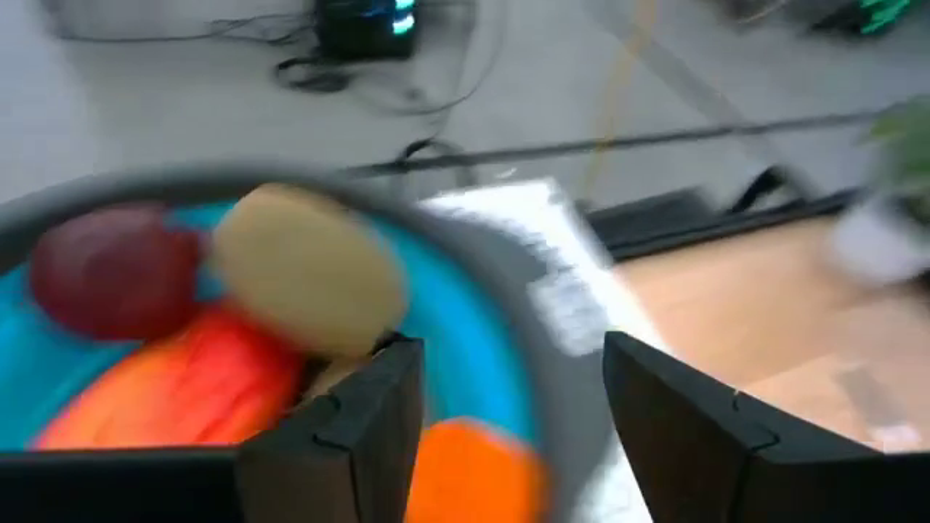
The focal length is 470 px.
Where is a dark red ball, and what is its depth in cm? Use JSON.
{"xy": [114, 260], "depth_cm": 14.1}
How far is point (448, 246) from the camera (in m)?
0.181
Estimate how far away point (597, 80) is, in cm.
266.7
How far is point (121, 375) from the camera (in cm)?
14.8
